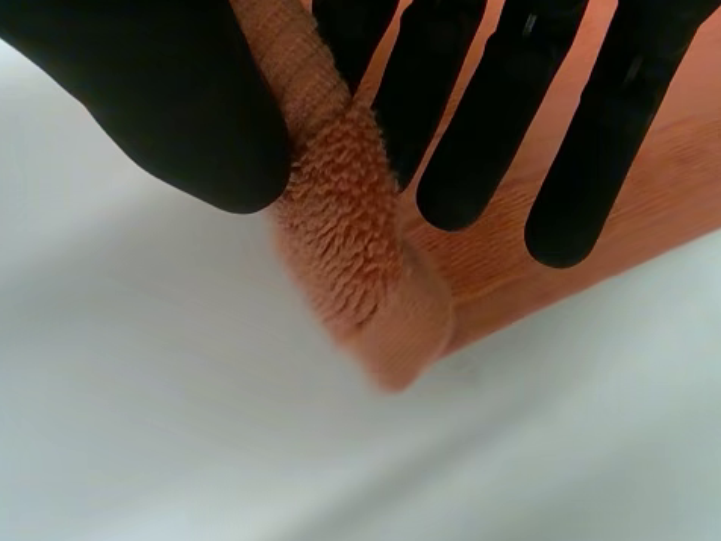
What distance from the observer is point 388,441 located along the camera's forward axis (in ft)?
0.706

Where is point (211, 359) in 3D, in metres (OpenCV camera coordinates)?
(-0.049, 0.030, 0.201)

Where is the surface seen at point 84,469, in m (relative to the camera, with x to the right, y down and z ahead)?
(-0.089, 0.064, 0.196)

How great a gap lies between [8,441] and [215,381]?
2.62 inches

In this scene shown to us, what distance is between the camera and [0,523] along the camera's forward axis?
0.635 feet

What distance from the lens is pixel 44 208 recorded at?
0.189 m

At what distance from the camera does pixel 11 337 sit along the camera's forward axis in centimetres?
19.0

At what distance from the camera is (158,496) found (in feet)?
0.657

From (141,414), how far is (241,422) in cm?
3.2

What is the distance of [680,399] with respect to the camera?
0.238m

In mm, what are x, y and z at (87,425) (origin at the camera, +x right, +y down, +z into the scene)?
(-88, 50, 195)

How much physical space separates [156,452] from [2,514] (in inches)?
1.98

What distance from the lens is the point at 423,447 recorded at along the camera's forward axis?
8.60 inches

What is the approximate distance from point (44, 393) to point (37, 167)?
2.83 inches

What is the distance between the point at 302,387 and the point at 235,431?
0.086ft

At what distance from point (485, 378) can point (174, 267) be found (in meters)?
0.117

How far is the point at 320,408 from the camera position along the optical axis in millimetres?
208

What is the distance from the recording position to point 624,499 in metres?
0.236
